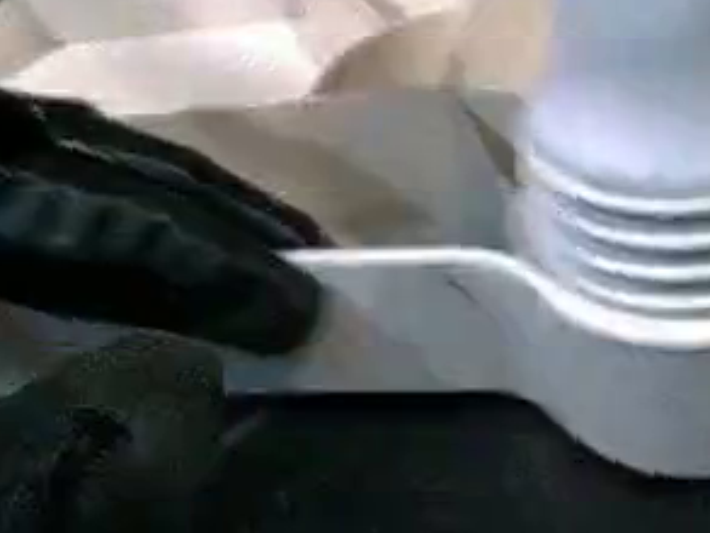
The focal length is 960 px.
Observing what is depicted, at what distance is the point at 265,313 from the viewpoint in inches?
7.34

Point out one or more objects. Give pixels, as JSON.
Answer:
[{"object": "socket", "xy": [691, 209]}]

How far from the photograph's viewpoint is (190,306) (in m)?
0.187

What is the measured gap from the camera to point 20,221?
7.13 inches

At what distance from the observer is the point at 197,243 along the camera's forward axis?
18.2 centimetres

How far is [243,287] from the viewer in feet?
0.604
